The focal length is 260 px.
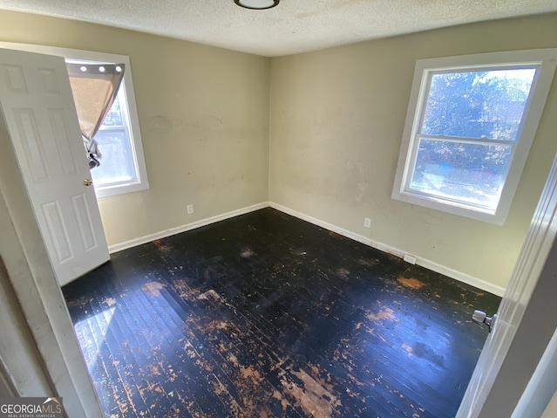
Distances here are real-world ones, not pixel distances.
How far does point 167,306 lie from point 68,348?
5.72ft

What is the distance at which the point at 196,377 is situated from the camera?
1.63 m

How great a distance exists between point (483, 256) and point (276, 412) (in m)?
2.32

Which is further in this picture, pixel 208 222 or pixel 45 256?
pixel 208 222

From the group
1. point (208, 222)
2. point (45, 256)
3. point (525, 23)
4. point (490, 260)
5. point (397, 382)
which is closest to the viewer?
point (45, 256)

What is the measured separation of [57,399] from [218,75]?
11.7 ft

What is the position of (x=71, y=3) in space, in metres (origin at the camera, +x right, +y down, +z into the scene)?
(-1.51, -1.49, 1.85)

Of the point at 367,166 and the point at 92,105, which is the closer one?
the point at 92,105

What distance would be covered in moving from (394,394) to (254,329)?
1.01 metres

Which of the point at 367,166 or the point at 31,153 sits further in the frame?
the point at 367,166

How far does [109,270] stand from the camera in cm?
267

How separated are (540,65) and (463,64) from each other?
0.51 m

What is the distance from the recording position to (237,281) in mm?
2569

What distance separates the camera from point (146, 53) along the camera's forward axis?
8.97ft

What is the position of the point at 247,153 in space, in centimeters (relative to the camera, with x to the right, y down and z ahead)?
(-48, -89, 404)

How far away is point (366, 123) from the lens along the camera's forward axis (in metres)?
3.00

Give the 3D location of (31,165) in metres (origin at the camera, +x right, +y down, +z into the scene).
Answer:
(-2.01, -0.36, 2.08)

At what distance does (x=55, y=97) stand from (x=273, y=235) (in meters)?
2.64

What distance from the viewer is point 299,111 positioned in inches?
145

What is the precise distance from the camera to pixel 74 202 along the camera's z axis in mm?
2402

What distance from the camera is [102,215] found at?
111 inches

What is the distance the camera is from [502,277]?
93.5 inches

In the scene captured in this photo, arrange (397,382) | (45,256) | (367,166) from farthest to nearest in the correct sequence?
(367,166)
(397,382)
(45,256)
